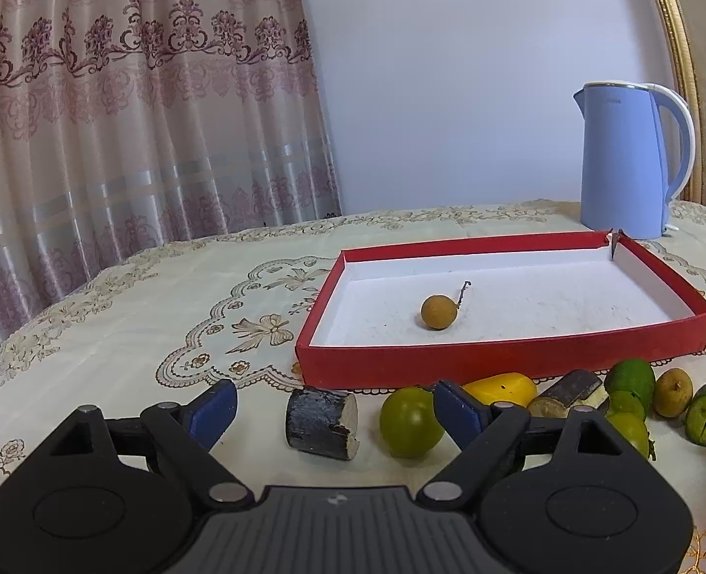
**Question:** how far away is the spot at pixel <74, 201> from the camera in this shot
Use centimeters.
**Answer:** 66.7 centimeters

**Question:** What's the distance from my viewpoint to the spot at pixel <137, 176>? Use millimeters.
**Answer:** 813 millimeters

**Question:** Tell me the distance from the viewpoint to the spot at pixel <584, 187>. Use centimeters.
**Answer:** 47.9 centimeters

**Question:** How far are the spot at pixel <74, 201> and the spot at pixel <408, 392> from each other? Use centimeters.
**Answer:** 88.4 centimeters

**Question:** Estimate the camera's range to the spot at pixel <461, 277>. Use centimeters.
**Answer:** 36.0 centimeters

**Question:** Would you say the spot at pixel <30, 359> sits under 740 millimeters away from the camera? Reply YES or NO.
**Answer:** YES

